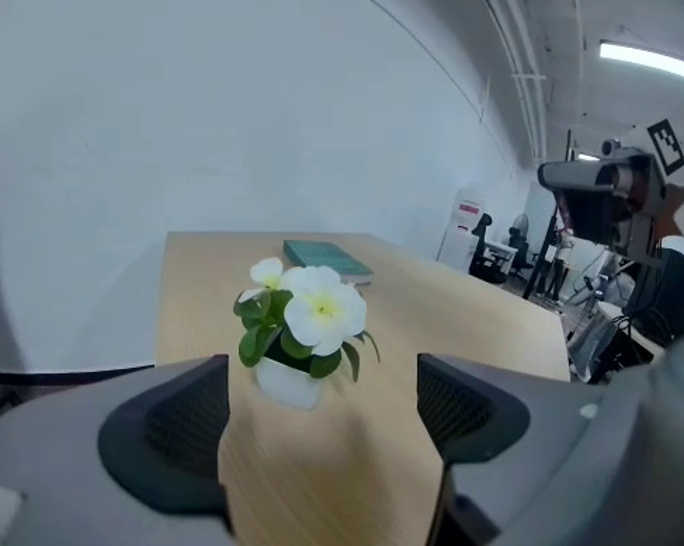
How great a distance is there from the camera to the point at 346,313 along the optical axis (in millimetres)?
148

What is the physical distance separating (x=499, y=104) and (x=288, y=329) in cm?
363.9

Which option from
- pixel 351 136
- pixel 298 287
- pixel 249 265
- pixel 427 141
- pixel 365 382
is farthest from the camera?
pixel 427 141

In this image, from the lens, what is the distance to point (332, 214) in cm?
103.5

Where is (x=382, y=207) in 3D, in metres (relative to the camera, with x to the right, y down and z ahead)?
(0.254, -0.403, 1.258)

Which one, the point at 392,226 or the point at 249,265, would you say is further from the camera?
the point at 392,226

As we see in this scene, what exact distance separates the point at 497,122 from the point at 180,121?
3.449 m

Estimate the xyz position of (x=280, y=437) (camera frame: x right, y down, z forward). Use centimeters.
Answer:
(-5.1, 14.4, 15.5)

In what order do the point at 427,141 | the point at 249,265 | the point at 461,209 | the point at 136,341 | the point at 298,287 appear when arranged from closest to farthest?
the point at 298,287 < the point at 249,265 < the point at 136,341 < the point at 427,141 < the point at 461,209

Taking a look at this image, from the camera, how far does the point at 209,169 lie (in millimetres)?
608

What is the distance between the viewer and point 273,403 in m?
0.184

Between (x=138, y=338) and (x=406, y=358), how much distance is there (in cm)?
99.8

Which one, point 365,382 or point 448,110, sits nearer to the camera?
point 365,382

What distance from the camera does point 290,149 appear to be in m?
0.762

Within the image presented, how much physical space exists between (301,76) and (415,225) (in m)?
1.256

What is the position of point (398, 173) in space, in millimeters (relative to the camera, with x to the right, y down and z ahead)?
(360, -621, 1235)

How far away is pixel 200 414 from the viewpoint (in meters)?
0.056

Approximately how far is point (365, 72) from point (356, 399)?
1284 millimetres

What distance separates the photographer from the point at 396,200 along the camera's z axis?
131.9 centimetres

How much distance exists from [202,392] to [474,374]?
0.300ft

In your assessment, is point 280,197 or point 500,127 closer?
point 280,197

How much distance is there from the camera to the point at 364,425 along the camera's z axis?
18.5 centimetres

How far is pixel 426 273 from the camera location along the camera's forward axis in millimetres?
722
